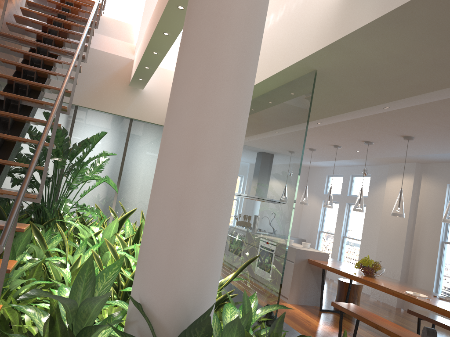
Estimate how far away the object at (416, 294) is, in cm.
427.3
